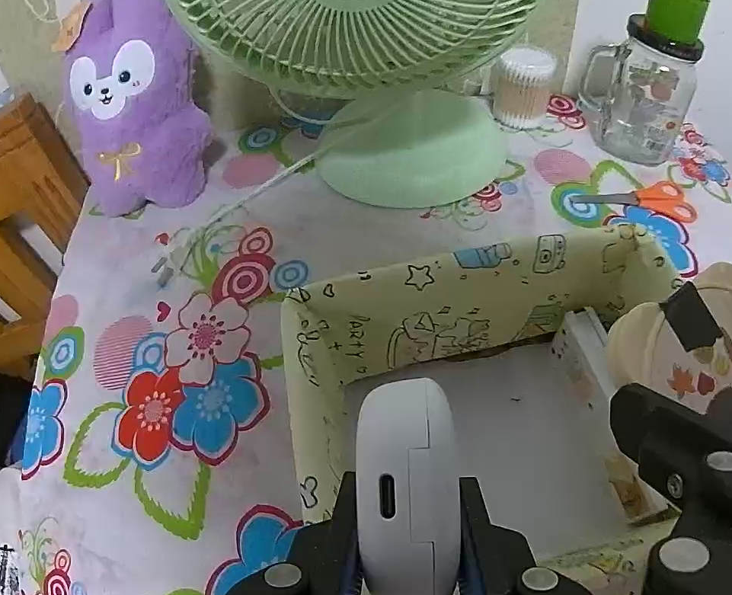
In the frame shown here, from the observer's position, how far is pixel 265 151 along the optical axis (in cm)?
44.9

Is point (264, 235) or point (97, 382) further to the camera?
point (264, 235)

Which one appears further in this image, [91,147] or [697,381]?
[91,147]

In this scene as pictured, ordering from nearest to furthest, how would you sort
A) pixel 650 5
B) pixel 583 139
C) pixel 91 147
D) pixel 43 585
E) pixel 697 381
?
pixel 697 381
pixel 43 585
pixel 650 5
pixel 91 147
pixel 583 139

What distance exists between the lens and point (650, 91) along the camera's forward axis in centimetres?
33.0

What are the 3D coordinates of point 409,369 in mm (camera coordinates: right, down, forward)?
(26, 44, 282)

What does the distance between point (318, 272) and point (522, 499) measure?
0.21m

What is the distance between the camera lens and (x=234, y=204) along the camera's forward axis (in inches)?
15.91

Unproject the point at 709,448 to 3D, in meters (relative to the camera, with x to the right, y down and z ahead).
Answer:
(0.067, 0.027, 0.069)

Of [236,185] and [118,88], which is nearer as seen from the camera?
[118,88]

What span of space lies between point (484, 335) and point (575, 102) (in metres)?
0.36

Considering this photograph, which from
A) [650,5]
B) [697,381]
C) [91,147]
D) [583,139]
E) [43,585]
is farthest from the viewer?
[583,139]

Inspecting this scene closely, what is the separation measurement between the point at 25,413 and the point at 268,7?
2.549 feet

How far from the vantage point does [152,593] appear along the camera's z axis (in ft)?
0.73

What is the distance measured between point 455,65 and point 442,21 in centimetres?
5.7

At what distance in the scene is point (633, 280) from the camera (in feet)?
0.75

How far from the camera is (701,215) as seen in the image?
35.3 centimetres

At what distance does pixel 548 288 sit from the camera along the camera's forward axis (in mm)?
236

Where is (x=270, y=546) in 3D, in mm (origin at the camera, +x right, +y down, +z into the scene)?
(-58, 140, 237)

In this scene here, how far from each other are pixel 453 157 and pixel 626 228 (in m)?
0.20

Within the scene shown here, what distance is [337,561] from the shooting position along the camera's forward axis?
0.08 metres

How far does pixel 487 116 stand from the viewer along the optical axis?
1.374 ft

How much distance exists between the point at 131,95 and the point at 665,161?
1.644 feet
